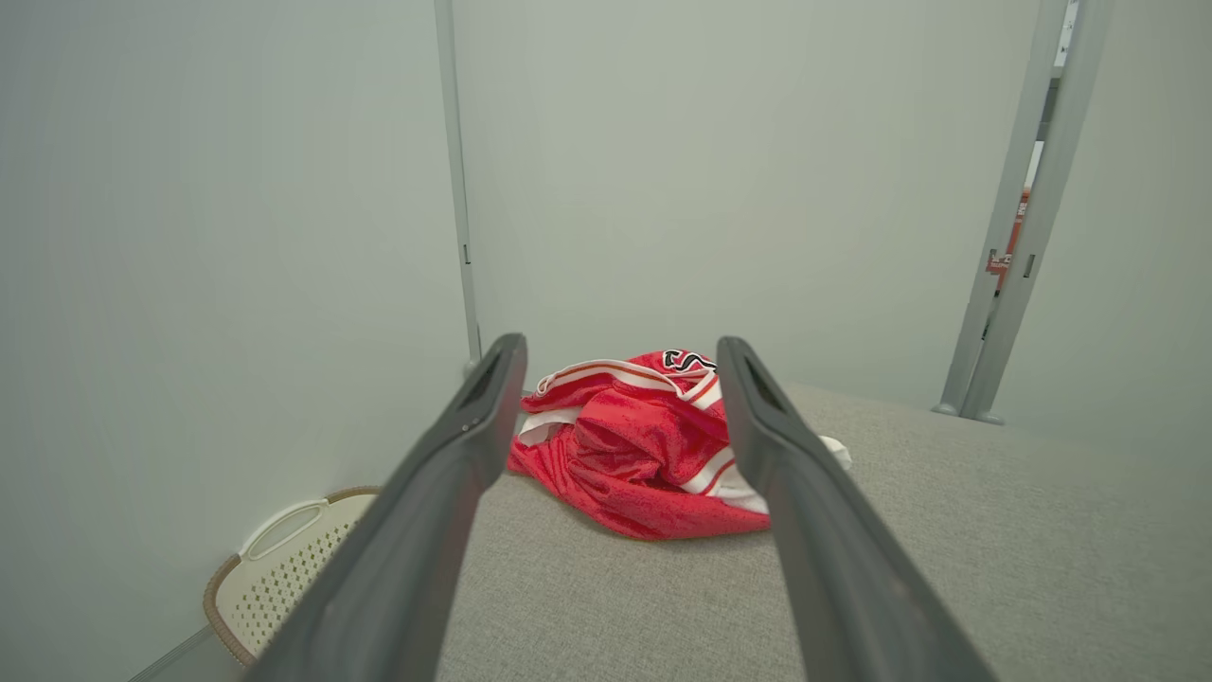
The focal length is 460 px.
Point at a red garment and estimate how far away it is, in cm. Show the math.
Location: (620, 443)
Endpoints: (620, 362), (645, 538)
Apparent span = √((645 − 620)² + (538 − 362)²) = 178 px
Actual span ≈ 12.9 cm
Distance from the camera = focal length × actual span ÷ apparent span = 460 × 12.9 ÷ 178 = 33.3 cm
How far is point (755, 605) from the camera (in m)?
0.28
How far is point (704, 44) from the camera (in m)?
0.75
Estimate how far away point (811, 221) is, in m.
0.77
